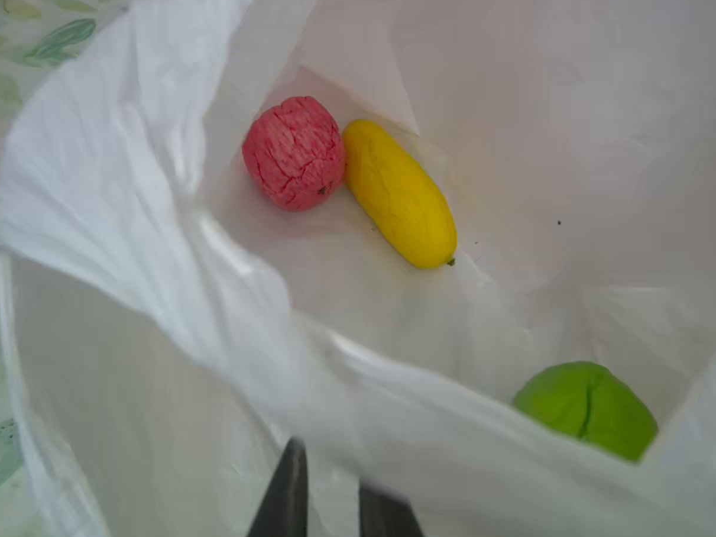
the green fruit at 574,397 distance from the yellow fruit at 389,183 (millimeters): 156
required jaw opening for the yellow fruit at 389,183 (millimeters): 47
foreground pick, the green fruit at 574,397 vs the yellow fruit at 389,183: green fruit
